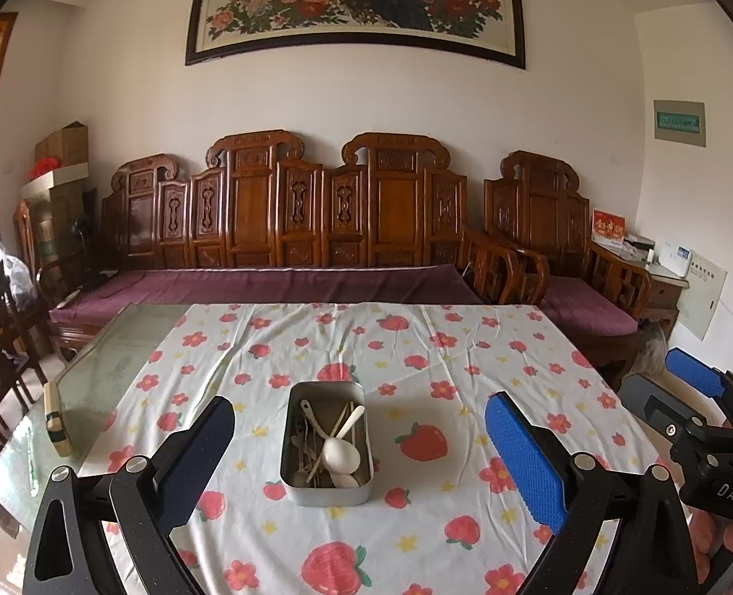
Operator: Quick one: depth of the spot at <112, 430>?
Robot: 1.3 feet
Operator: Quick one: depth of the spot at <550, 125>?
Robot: 4.3 feet
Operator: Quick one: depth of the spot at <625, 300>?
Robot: 3.8 feet
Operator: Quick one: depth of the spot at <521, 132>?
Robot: 4.5 feet
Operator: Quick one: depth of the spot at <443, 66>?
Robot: 4.0 feet
